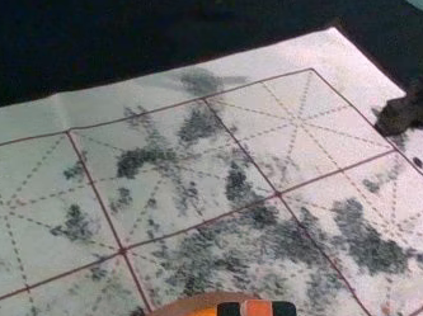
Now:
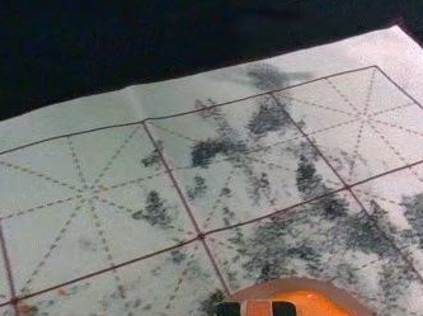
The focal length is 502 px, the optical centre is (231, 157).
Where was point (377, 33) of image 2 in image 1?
[314, 35]
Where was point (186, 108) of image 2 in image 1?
[114, 116]
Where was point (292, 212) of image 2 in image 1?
[220, 222]
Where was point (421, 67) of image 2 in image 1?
[357, 69]
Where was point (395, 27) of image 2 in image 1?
[332, 28]
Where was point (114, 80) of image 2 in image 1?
[39, 88]
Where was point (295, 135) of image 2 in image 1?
[227, 141]
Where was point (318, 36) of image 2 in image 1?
[254, 38]
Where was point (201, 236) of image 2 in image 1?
[123, 251]
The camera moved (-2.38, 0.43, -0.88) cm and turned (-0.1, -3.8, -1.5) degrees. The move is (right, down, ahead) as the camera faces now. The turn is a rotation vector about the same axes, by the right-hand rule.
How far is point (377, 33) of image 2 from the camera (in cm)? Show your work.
Same point in image 1: (314, 35)
Lens distortion: small
With the camera's turn undone = (314, 35) rotated by (0.1, 3.8, 1.5) degrees = (352, 35)
Disparity in x = 352 − 377 = -25 px
Pixels from centre = 352 − 231 = 121 px
Depth = (focal length × move right − pixels from centre × move ahead) / disparity = (502 × (-2.38) − 121 × (-0.88)) / (-25) = (-1194.76 − (-106.48)) / (-25) = -1088.28 / (-25) = 43.5 cm
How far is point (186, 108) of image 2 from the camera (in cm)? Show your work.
Same point in image 1: (114, 116)
Lens distortion: small
With the camera's turn undone = (114, 116) rotated by (0.1, 3.8, 1.5) degrees = (150, 113)
Disparity in x = 150 − 186 = -36 px
Pixels from centre = 150 − 231 = -81 px
Depth = (focal length × move right − pixels from centre × move ahead) / disparity = (502 × (-2.38) − (-81) × (-0.88)) / (-36) = (-1194.76 − 71.28) / (-36) = -1266.04 / (-36) = 35.2 cm
